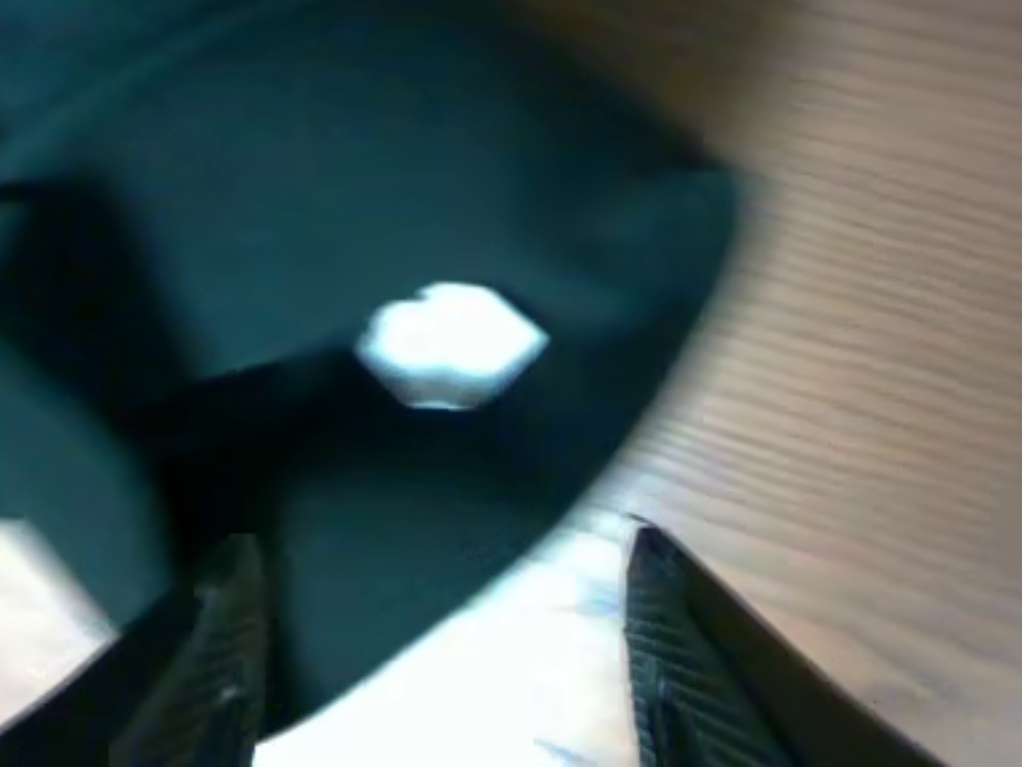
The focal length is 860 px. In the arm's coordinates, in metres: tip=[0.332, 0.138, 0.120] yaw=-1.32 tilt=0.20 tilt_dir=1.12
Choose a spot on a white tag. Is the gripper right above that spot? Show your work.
White tag: pixel (449, 341)
Going straight down, the gripper lands at: (523, 270)
Offset right in the image ≈ -0.017 m
Offset up in the image ≈ -0.017 m
Image right, in the arm's axes = (cos(yaw), sin(yaw)) = (cos(-1.32), sin(-1.32)) = (0.248, -0.969)
Image up, in the arm's axes = (-sin(yaw), cos(yaw)) = (0.969, 0.248)
Move = offset right * image right + offset up * image up = -0.017 * (0.248, -0.969) + (-0.017) * (0.969, 0.248) = (-0.021, 0.012) m
New position = tip + move = (0.332, 0.138) + (-0.021, 0.012) = (0.311, 0.150) m
Distance to move = sqrt((-0.021)^2 + 0.012^2) = 0.024 m
Lined up (within 0.02 m)? 0.024 >= 0.02, so no
